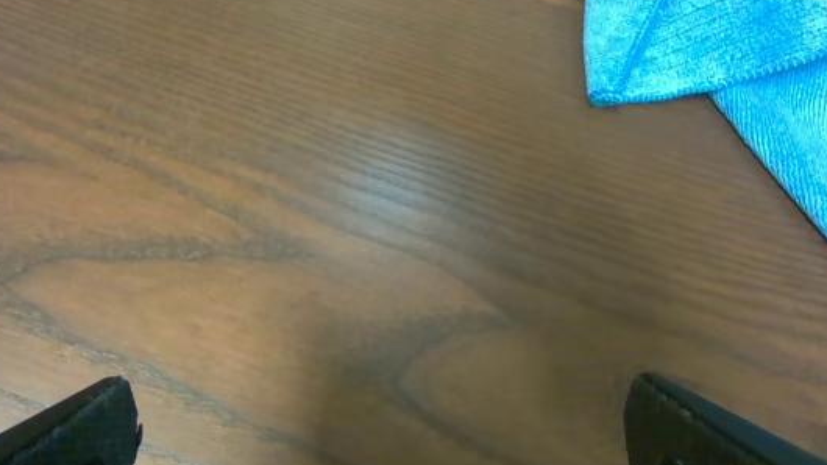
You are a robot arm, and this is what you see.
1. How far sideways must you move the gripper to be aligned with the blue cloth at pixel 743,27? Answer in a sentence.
Lining my fingers up with the blue cloth at pixel 743,27 takes a sideways move of 17.8 centimetres to the right.
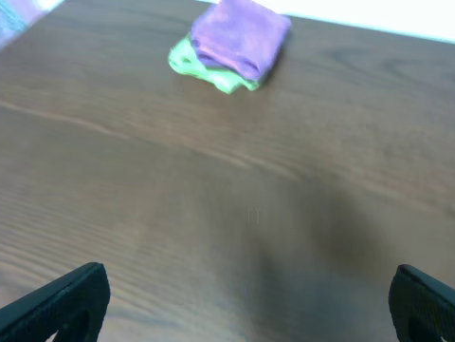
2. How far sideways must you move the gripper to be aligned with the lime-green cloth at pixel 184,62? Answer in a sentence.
Lining my fingers up with the lime-green cloth at pixel 184,62 takes a sideways move of 9.0 centimetres to the left.
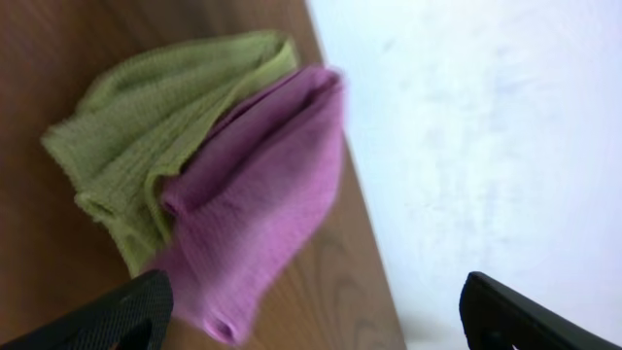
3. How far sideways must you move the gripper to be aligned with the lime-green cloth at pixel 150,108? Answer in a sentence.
Lining my fingers up with the lime-green cloth at pixel 150,108 takes a sideways move of 8.7 centimetres to the left.
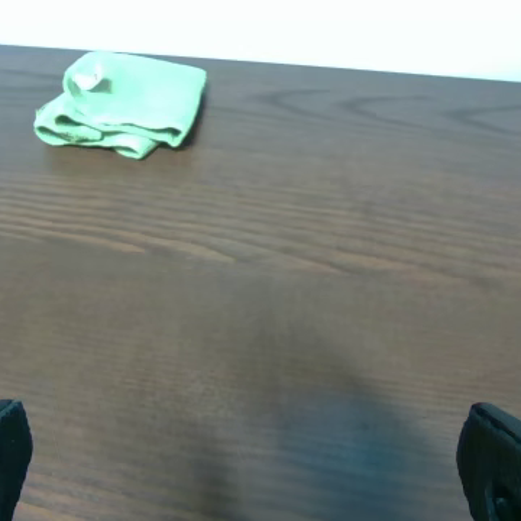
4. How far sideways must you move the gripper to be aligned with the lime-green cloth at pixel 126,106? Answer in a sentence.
Lining my fingers up with the lime-green cloth at pixel 126,106 takes a sideways move of 10.3 centimetres to the left.
